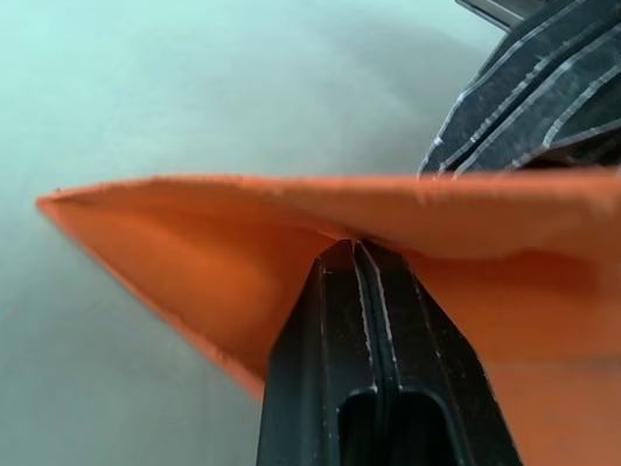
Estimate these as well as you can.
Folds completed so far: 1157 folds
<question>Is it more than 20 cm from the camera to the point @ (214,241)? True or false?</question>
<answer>false</answer>
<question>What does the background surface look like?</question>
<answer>plain, smooth, pale grey-green</answer>
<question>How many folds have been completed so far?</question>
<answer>1157 folds</answer>
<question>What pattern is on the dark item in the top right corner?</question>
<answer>thin light stripes</answer>
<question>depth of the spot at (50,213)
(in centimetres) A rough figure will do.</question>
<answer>10</answer>
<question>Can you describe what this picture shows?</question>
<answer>A black gripper is at a piece of orange material above a pale surface, with a dark striped item in the top right corner.</answer>
